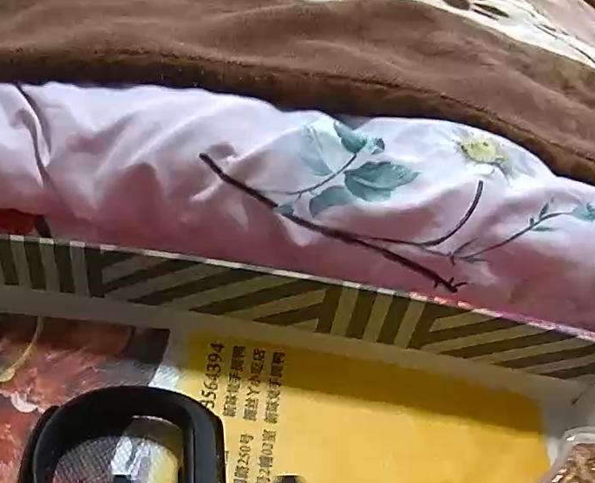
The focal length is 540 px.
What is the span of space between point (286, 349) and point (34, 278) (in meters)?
0.085

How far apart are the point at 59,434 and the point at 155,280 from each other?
5.4 cm

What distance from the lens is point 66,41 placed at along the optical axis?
1.366 feet

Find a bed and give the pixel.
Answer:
(290, 63)

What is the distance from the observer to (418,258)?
13.99 inches

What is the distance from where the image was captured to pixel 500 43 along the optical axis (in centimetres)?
63.1

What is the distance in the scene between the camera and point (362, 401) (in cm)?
16.2

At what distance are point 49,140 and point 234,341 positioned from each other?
10.44 inches

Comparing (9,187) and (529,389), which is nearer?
(529,389)

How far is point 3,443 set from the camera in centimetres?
12.9

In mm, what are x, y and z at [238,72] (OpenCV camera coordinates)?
(-42, -135, 408)

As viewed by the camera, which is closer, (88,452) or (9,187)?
(88,452)

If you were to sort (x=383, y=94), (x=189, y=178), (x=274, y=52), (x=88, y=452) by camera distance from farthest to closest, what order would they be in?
1. (x=274, y=52)
2. (x=383, y=94)
3. (x=189, y=178)
4. (x=88, y=452)

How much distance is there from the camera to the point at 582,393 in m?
0.168

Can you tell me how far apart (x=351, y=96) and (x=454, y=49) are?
23.4 cm

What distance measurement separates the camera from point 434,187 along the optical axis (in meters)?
0.358

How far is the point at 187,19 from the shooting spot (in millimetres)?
489

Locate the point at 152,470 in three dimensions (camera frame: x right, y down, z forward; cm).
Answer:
(-3.9, 6.2, 13.3)
